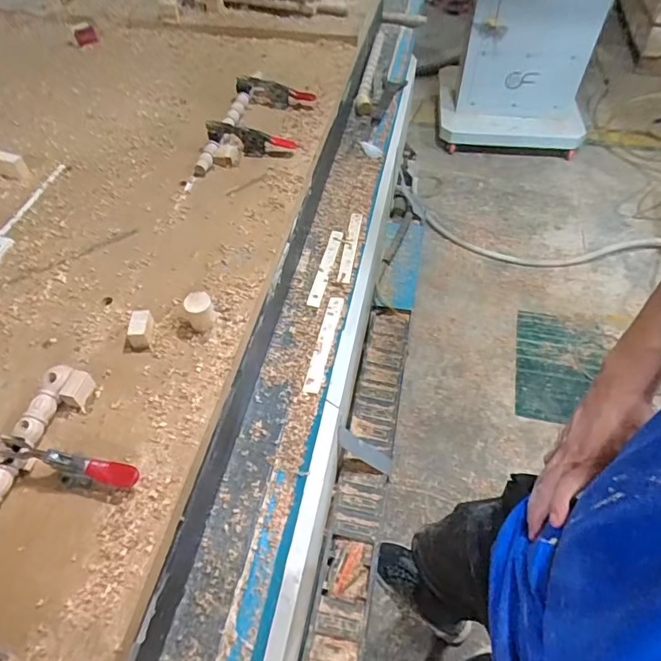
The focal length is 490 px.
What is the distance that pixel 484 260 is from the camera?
214.2 cm

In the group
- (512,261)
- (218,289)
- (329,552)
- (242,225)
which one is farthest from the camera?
(512,261)

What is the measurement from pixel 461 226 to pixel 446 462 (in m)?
1.21

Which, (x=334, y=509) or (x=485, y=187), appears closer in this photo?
(x=334, y=509)

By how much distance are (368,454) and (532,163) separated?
1.97m

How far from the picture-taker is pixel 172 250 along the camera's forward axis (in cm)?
80.7

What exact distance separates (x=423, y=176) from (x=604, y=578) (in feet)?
8.41

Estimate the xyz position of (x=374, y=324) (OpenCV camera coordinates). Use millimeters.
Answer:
(156, -23, 1753)

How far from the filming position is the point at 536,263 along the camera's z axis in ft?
6.83

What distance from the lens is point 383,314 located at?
1763 mm

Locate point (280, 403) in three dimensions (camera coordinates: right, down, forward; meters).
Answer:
(-0.079, 0.116, 0.782)

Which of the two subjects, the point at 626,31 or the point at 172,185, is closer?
the point at 172,185

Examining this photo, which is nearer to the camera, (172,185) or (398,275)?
(172,185)

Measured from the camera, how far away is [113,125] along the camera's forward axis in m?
1.09

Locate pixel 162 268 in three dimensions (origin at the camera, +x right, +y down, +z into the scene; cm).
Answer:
(-26.8, -9.9, 78.2)

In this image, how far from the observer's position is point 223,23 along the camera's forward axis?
5.050 ft

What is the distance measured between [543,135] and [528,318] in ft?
4.02

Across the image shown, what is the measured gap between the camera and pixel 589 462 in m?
0.49

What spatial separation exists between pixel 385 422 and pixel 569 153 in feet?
6.20

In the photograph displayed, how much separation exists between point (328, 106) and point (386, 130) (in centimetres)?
21.1

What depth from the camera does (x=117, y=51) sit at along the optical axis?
1380 millimetres

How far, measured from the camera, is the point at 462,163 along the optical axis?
2.71m

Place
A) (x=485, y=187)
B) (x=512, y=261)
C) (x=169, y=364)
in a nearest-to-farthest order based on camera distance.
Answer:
(x=169, y=364) → (x=512, y=261) → (x=485, y=187)
